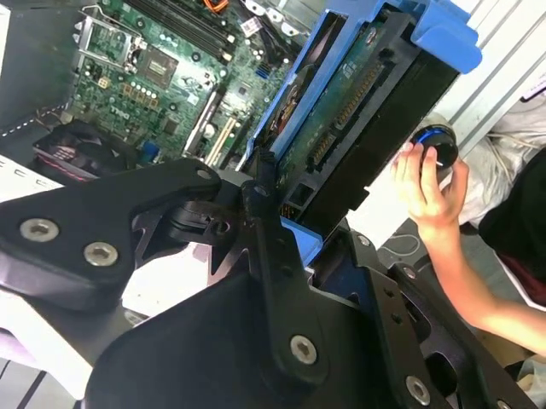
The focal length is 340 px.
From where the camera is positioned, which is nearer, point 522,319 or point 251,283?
point 251,283

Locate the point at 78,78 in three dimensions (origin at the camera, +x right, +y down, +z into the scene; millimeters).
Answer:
(-255, -165, 444)

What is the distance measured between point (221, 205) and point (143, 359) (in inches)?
2.39

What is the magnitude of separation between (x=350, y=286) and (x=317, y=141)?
49 millimetres

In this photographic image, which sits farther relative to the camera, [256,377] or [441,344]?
[441,344]

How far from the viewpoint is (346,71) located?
0.115m

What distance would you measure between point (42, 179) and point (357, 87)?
1.180 feet

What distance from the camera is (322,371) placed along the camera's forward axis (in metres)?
0.062

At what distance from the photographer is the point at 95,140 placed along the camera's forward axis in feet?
1.361

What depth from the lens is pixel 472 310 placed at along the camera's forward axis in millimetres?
640

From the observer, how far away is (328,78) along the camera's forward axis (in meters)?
0.128

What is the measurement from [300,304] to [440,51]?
0.076 m

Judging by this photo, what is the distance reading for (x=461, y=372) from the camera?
0.290 feet

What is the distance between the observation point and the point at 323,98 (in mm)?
127

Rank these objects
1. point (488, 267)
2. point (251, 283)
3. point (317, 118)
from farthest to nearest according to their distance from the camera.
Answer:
point (488, 267), point (317, 118), point (251, 283)

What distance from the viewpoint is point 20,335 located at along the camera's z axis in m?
0.065

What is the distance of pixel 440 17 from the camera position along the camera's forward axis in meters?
0.089

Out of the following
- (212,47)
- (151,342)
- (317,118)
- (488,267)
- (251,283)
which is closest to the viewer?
(151,342)

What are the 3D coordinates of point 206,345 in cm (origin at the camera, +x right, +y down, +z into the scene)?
(-1.2, 2.7, 6.4)

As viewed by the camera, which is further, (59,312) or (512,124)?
(512,124)

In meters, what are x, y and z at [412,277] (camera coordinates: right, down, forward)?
(0.049, 0.026, 0.116)

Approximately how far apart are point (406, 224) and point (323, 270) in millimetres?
1569

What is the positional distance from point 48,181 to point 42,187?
0.037 ft
